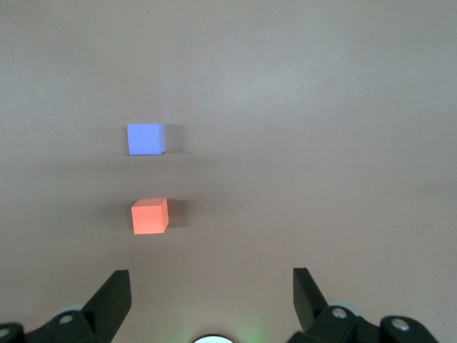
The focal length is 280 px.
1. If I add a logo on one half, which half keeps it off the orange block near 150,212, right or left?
right
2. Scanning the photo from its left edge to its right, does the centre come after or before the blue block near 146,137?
after
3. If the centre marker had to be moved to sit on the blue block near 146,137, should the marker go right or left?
left
